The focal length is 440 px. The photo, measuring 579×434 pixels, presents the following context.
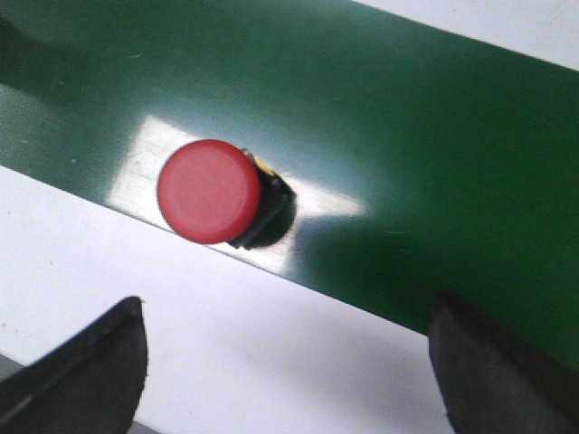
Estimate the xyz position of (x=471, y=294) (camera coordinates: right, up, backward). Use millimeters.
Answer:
(90, -43, -218)

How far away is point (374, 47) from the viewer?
0.754 ft

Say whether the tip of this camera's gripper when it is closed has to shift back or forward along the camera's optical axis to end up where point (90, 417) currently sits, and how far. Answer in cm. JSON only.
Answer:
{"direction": "back", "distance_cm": 3.2}

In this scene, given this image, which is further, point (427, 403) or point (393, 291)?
point (427, 403)

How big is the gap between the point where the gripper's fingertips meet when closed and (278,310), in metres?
0.185

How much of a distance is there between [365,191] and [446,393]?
0.430 feet

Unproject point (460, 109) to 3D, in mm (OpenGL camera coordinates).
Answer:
(87, 48, -223)

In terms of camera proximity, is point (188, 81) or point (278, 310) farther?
point (278, 310)

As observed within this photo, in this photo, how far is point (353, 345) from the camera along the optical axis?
29.1 cm

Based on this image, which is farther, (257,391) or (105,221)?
(105,221)

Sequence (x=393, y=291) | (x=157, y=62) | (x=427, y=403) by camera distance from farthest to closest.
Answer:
(x=427, y=403) > (x=157, y=62) > (x=393, y=291)

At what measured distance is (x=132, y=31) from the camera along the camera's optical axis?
24.8 centimetres

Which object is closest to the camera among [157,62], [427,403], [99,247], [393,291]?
[393,291]

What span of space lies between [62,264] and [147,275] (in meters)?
0.063

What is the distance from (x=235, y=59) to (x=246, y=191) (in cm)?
12.2

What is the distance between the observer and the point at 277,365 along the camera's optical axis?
29.5 centimetres

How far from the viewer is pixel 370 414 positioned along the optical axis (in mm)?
287

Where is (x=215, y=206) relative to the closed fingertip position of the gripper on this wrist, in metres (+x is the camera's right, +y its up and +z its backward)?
(-0.026, 0.032, -0.027)

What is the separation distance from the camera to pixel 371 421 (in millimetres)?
287

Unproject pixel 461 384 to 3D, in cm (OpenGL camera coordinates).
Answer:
(3.8, -3.9, -9.8)

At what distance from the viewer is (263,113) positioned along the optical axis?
236 mm

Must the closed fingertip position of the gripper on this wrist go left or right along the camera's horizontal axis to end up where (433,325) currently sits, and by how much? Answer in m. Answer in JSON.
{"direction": "right", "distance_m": 0.034}

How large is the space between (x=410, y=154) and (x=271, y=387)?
177 mm

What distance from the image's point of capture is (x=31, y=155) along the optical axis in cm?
25.0

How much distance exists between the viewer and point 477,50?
0.734ft

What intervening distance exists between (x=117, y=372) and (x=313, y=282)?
0.463 feet

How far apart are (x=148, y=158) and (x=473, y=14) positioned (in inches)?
8.76
